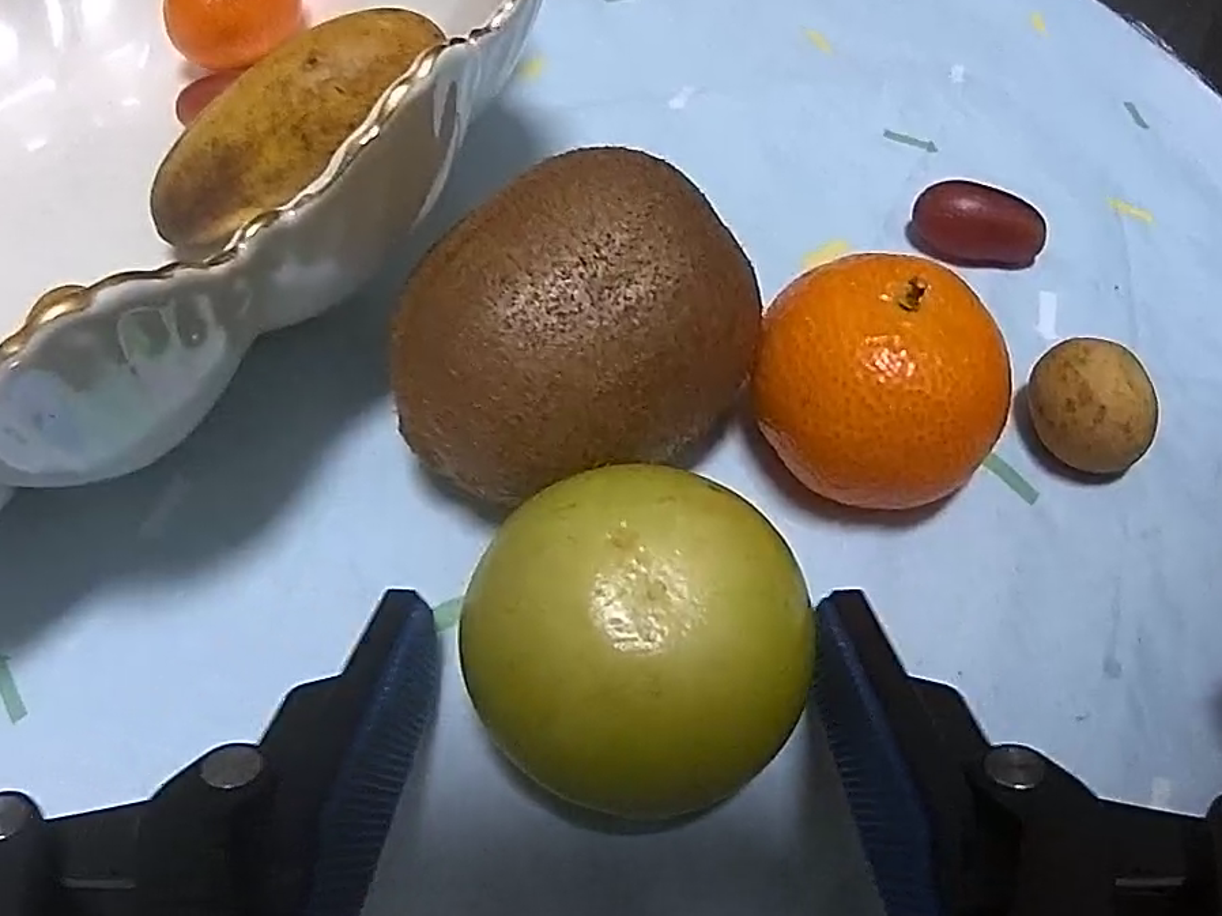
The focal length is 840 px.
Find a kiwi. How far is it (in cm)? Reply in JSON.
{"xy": [574, 324], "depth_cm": 11.9}
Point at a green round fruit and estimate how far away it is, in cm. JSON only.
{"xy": [640, 640], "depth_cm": 9.2}
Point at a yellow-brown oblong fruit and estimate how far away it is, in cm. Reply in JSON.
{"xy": [293, 123], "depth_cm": 15.4}
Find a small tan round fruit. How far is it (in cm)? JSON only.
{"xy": [1092, 406], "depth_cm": 13.7}
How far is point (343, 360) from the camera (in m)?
0.169
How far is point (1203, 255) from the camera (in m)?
0.191
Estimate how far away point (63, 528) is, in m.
0.139
